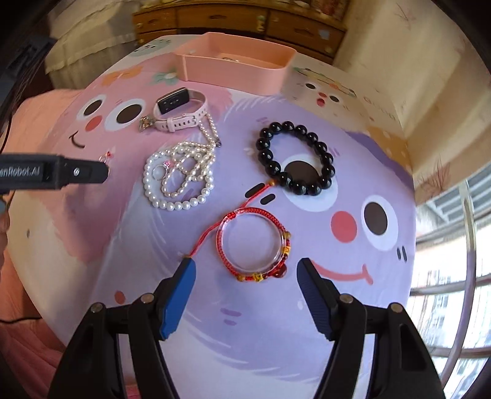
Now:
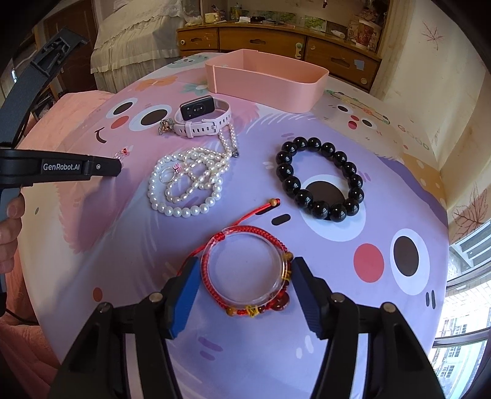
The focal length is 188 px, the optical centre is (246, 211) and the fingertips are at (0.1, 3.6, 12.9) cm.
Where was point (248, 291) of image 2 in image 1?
[254, 261]
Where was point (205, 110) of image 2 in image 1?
[181, 102]
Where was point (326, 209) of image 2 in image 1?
[304, 186]
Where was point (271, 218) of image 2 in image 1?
[259, 199]
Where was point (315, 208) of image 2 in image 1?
[295, 186]
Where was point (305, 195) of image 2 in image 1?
[285, 177]
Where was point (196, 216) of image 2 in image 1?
[196, 207]
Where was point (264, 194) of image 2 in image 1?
[250, 178]
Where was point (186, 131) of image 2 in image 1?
[168, 127]
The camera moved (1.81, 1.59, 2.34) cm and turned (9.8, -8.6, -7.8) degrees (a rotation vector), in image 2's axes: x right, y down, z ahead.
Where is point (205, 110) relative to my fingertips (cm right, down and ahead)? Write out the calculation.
In image 1: (181, 102)
Lens distortion: too large to triangulate
Estimated depth ≈ 20.9 cm
Right of the camera ≈ -5.1 cm
Down from the camera ≈ -12.7 cm
From the fingertips = (right, down, depth) - fingertips = (-5.1, -12.7, 20.9) - (0.1, 3.6, 12.9) = (-5.2, -16.3, 8.0) cm
Would the fingertips close on that exact spot? no
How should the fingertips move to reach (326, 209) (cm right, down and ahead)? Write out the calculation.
In image 1: (304, 186)
Lens distortion: small
With the camera's turn undone = (304, 186) rotated by (-9.8, 8.6, 7.8) degrees = (337, 228)
Parallax in y = 228 - 209 = 19 px
Pixels from centre = 228 - 211 = 17 px
Depth = (focal length × move down - pixels from centre × move ahead) / parallax = (188 × 1.59 - 17 × 2.34) / 19 = (298.92 - 39.78) / 19 = 259.14 / 19 = 13.6 cm
Right of the camera ≈ 6.2 cm
Down from the camera ≈ -0.2 cm
From the fingertips = (right, down, depth) - fingertips = (6.2, -0.2, 13.6) - (0.1, 3.6, 12.9) = (6.1, -3.8, 0.7) cm
Would the fingertips close on that exact spot? no
